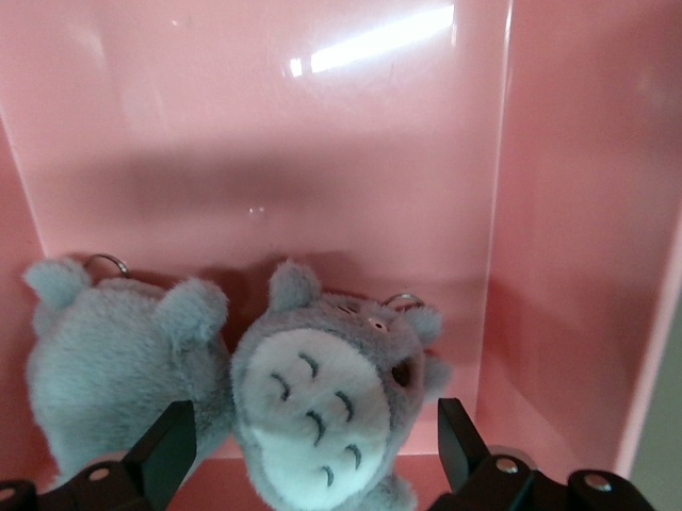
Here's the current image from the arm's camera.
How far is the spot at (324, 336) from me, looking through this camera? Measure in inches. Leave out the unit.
6.3
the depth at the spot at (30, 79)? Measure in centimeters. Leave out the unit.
17.1
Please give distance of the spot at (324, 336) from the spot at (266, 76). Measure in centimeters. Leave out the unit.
10.9
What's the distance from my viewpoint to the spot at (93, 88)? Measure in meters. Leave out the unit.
0.172
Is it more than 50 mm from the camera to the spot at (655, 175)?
Yes
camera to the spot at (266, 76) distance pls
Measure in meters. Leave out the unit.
0.170
